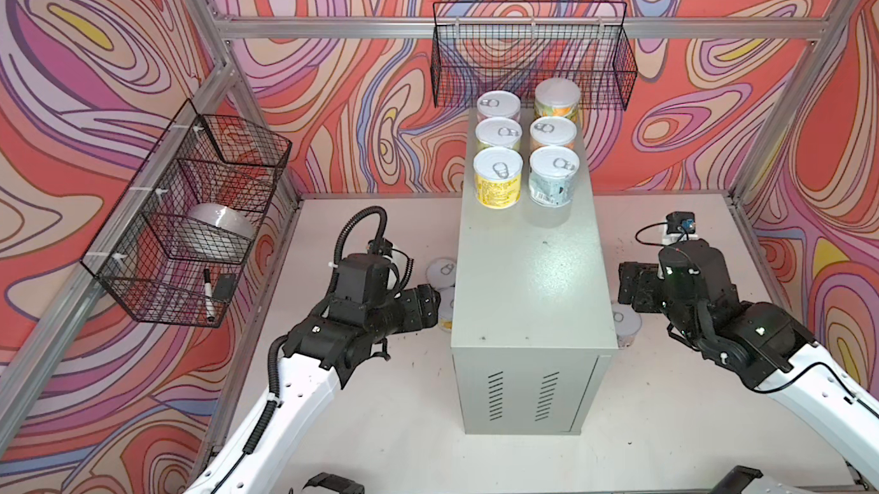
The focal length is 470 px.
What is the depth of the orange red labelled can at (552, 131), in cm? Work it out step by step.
Opposite edges: (529, 131), (575, 131)
Actual size ≈ 7.6 cm
Size in pixels = 575 - 529 = 46 px
Distance = focal length · actual size / size in pixels = 470 · 7.6 / 46 = 77.7 cm
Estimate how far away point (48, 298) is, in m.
0.589
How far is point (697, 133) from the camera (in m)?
1.157
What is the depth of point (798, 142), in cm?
105.4
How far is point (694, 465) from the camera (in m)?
0.818
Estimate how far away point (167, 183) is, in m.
0.743
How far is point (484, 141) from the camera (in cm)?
74.3
